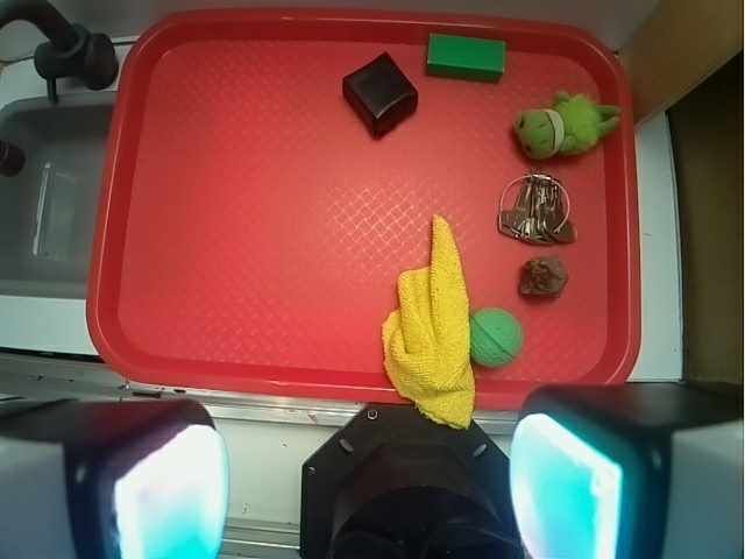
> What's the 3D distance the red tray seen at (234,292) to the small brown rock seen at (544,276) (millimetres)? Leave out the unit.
248
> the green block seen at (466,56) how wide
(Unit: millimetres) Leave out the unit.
36
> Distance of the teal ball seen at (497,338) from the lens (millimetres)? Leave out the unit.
279
